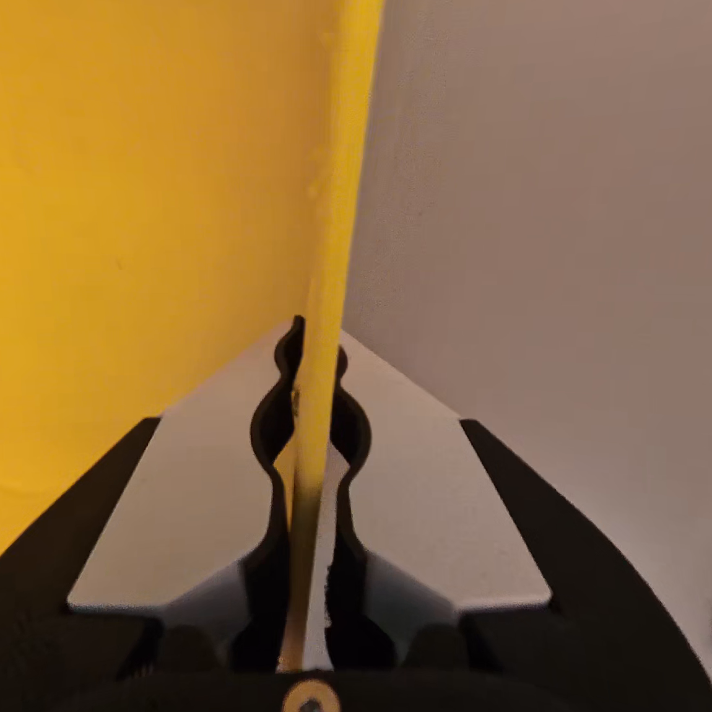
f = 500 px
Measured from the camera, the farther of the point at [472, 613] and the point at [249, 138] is the point at [249, 138].
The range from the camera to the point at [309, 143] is 15.8 cm.
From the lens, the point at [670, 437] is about 22.6 cm away.
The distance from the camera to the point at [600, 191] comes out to 17.7 cm.
